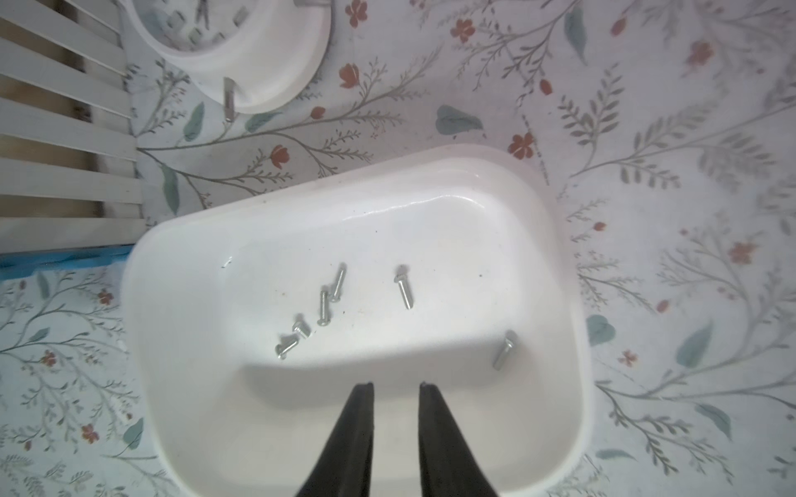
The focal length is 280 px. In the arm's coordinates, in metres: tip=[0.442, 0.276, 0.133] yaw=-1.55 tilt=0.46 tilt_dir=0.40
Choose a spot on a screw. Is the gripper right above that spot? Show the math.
Screw: at (399, 280)
Spot straight below the gripper: (423, 313)
Error right in the image ≈ -0.018 m
Error up in the image ≈ 0.021 m
Image right, in the arm's axes = (cos(yaw), sin(yaw)) = (cos(-1.55), sin(-1.55)) = (0.021, -1.000)
Image up, in the arm's axes = (-sin(yaw), cos(yaw)) = (1.000, 0.021)
Move = error right · image right + error up · image up = -0.018 · (0.021, -1.000) + 0.021 · (1.000, 0.021) = (0.021, 0.018) m
Target = tip + move = (0.442, 0.276) + (0.021, 0.018) = (0.463, 0.294) m
Length of the move = √(0.021² + 0.018²) = 0.028 m
Lined up (within 0.02 m)? 0.028 ≥ 0.02, so no
